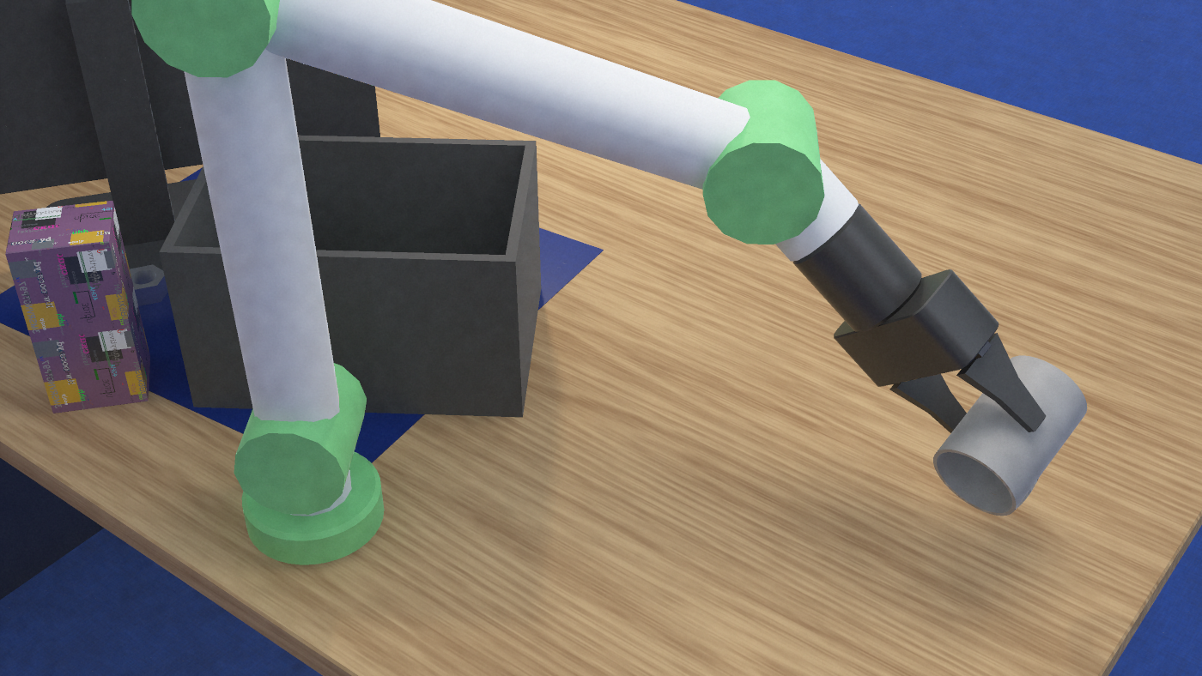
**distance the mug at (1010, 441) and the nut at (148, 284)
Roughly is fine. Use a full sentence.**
Measured point to point, the mug at (1010, 441) and the nut at (148, 284) are 85 centimetres apart.

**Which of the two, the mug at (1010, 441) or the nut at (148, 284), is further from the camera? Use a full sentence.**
Given the mug at (1010, 441) and the nut at (148, 284), the farther one from the lens is the nut.

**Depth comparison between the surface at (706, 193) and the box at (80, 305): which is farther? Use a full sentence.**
As for the surface at (706, 193) and the box at (80, 305), the farther away is the box at (80, 305).

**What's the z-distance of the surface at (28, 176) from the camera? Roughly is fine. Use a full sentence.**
By my estimate, the surface at (28, 176) is 149 centimetres from the camera.

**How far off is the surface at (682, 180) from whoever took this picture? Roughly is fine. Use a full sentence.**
The surface at (682, 180) has a depth from the camera of 106 centimetres.

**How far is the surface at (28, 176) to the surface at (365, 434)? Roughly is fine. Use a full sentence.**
Going straight from the surface at (28, 176) to the surface at (365, 434) covers 48 centimetres.

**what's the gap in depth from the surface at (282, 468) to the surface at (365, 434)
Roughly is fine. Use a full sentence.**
Relative to the surface at (282, 468), the surface at (365, 434) is further back by 18 centimetres.

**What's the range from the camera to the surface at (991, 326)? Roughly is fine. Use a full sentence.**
Relative to the camera, the surface at (991, 326) sits at a depth of 106 centimetres.

